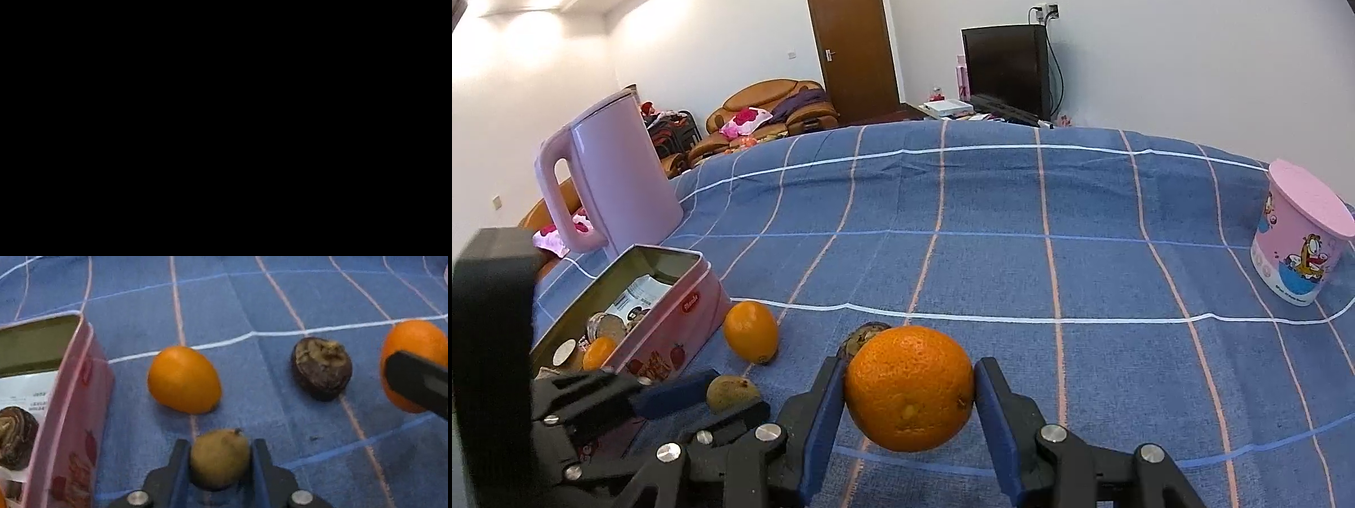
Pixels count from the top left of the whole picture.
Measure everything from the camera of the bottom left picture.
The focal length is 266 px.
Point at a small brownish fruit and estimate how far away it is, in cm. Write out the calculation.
Position in the image: (220, 462)
Edge pixels: (220, 429), (220, 490)
Apparent span = 490 − 429 = 61 px
True span ≈ 2.6 cm
Distance = focal length × true span / apparent span = 266 × 2.6 / 61 = 11.3 cm
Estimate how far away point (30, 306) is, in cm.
22.5
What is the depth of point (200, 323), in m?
0.19
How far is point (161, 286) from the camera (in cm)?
22.8
